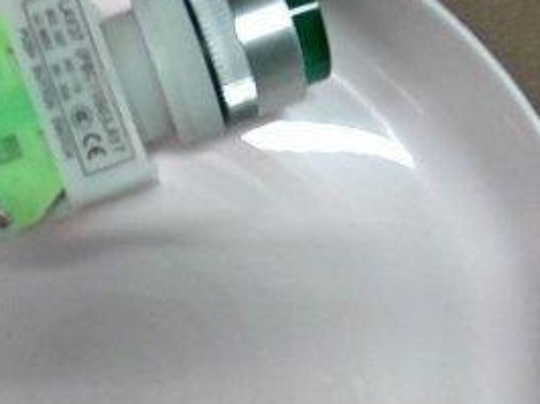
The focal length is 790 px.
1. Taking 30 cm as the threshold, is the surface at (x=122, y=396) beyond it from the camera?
no
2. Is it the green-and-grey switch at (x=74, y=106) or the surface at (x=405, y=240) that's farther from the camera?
My answer is the surface at (x=405, y=240).
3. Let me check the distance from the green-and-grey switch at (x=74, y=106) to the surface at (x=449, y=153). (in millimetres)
Close to 69 mm.
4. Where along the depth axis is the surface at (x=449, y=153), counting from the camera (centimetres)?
The camera is 14.9 cm from the surface at (x=449, y=153).
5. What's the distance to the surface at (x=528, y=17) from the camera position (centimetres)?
It's 16.0 cm away.
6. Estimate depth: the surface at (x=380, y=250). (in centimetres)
Estimated at 15.4 cm.
